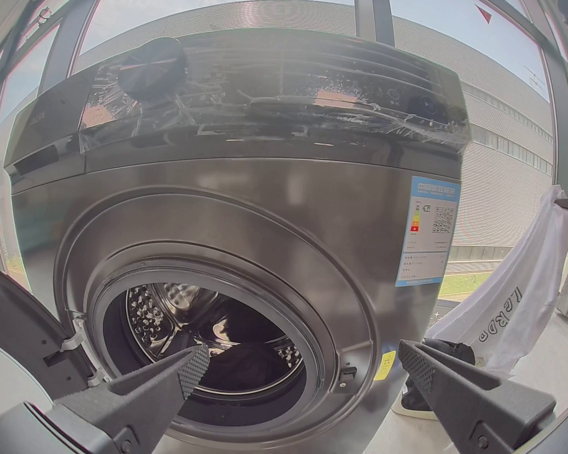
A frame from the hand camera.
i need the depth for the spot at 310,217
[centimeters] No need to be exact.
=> ~16 centimeters.
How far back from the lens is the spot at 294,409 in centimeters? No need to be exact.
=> ~22 centimeters.
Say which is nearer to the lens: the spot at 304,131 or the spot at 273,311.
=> The spot at 304,131.
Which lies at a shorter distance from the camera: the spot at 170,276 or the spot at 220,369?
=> The spot at 170,276.
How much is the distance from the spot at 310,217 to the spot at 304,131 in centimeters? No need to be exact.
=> ~7 centimeters.
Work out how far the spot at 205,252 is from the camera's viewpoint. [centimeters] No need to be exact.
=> ~17 centimeters.
